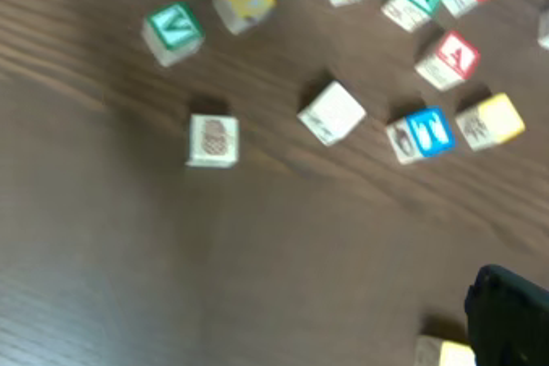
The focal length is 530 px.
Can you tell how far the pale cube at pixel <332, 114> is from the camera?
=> About 37.2 centimeters
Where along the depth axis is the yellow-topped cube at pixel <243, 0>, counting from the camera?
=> About 38.3 centimeters
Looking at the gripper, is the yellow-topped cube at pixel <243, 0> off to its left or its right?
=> Right
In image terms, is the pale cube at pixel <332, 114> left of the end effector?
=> No
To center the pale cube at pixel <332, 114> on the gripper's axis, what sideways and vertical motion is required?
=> Right by 8.7 centimeters / down by 9.3 centimeters
